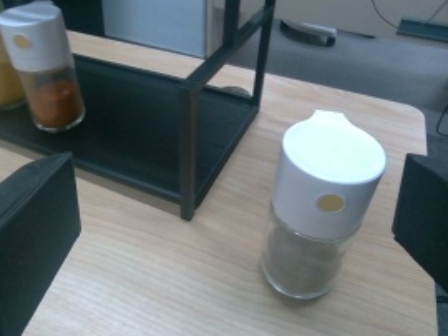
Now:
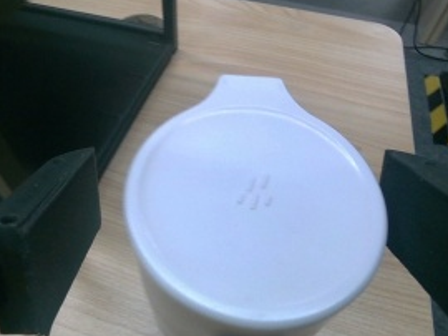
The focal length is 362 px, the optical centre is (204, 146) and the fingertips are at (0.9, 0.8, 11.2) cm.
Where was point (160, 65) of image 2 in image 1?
[249, 119]
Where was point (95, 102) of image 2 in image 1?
[206, 138]
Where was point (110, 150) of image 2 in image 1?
[219, 167]
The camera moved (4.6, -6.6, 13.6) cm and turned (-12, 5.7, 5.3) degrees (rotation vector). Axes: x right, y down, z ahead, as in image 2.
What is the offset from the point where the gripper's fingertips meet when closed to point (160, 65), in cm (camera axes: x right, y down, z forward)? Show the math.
In image 1: (249, 119)
Lens distortion: small
With the camera's turn undone = (249, 119) rotated by (12, -5.7, -5.3) degrees = (207, 38)
Parallax in x = 207 - 160 = 47 px
Pixels from centre = 207 - 204 = 3 px
Depth = (focal length * move right - pixels from centre * move ahead) / parallax = (362 * 4.6 - 3 * 13.6) / 47 = (1665.2 - 40.8) / 47 = 1624.4 / 47 = 34.6 cm
Right of the camera = (x - centre x) * depth / focal length = (160 - 204) * 34.6 / 362 = -4.2 cm
Down from the camera = (y - centre y) * depth / focal length = (65 - 146) * 34.6 / 362 = -7.7 cm
From the fingertips = (right, down, depth) - fingertips = (-4.2, -7.7, 34.6) - (0.9, 0.8, 11.2) = (-5.1, -8.5, 23.4) cm
Would the fingertips close on that exact spot? no
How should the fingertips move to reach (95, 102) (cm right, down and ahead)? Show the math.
In image 1: (206, 138)
Lens distortion: small
With the camera's turn undone = (206, 138) rotated by (12, -5.7, -5.3) degrees = (165, 62)
Parallax in x = 165 - 95 = 70 px
Pixels from centre = 165 - 204 = -39 px
Depth = (focal length * move right - pixels from centre * move ahead) / parallax = (362 * 4.6 - (-39) * 13.6) / 70 = (1665.2 - (-530.4)) / 70 = 2195.6 / 70 = 31.4 cm
Right of the camera = (x - centre x) * depth / focal length = (95 - 204) * 31.4 / 362 = -9.5 cm
Down from the camera = (y - centre y) * depth / focal length = (102 - 146) * 31.4 / 362 = -3.8 cm
From the fingertips = (right, down, depth) - fingertips = (-9.5, -3.8, 31.4) - (0.9, 0.8, 11.2) = (-10.4, -4.6, 20.2) cm
Would the fingertips close on that exact spot? no
